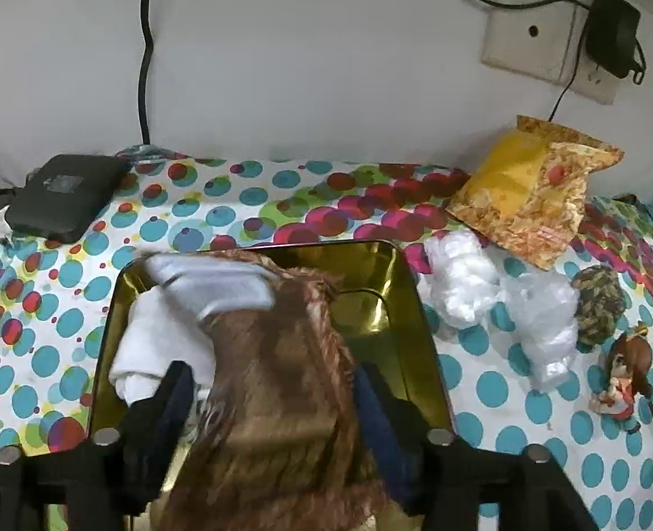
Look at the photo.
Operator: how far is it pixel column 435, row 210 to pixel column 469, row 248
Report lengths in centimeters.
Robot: ~8.1 centimeters
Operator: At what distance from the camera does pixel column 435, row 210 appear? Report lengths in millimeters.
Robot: ~291 millimeters
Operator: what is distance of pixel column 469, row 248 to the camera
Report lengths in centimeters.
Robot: ~21.8 centimeters
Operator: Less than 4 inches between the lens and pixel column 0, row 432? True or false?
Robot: false
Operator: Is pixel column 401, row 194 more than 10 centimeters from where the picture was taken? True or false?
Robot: true
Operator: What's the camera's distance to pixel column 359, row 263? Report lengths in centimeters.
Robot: ~19.8 centimeters
